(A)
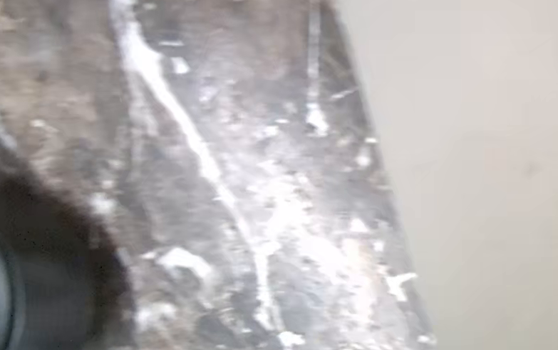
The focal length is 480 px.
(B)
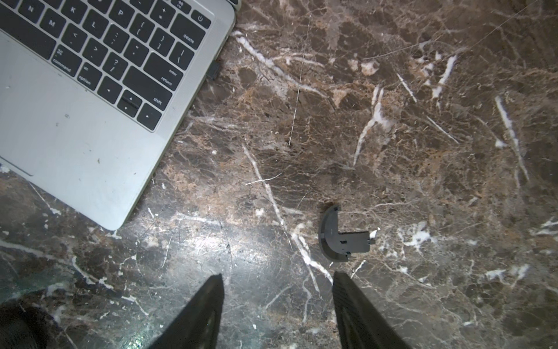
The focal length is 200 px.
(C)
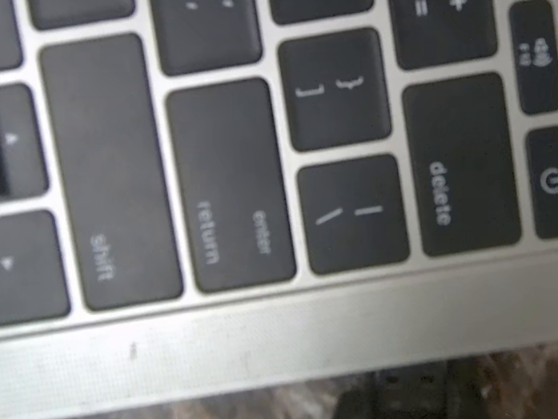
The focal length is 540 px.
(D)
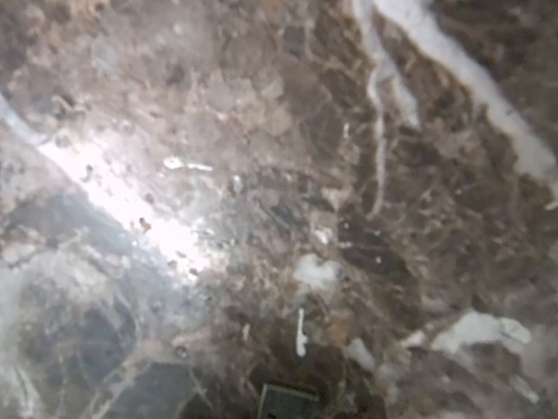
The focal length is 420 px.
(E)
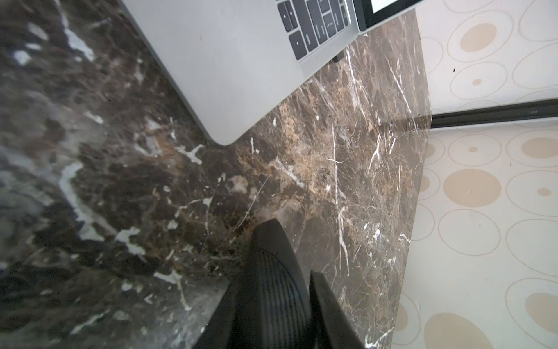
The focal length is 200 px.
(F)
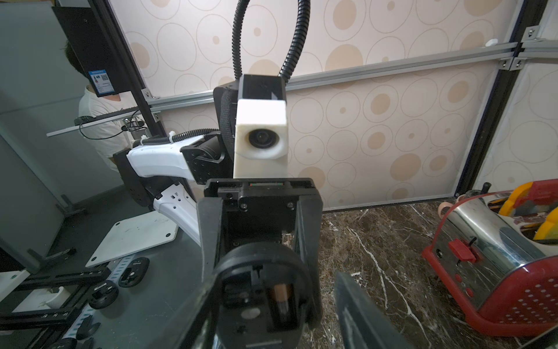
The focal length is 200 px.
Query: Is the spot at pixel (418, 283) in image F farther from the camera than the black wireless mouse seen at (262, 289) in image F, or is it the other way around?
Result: The spot at pixel (418, 283) in image F.
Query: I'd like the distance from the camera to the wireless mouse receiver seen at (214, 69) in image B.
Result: 0.166 m.
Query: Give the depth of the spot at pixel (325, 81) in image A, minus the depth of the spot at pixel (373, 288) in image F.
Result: -0.308 m.
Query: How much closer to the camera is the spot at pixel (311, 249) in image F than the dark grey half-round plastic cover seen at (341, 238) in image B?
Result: 0.055 m.
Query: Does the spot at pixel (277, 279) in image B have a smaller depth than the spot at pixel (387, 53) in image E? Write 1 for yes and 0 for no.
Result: 1
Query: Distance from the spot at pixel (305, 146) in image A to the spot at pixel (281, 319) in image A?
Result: 0.060 m.
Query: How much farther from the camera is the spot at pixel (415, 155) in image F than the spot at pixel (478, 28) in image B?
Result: 0.495 m.
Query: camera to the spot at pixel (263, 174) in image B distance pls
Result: 0.185 m.
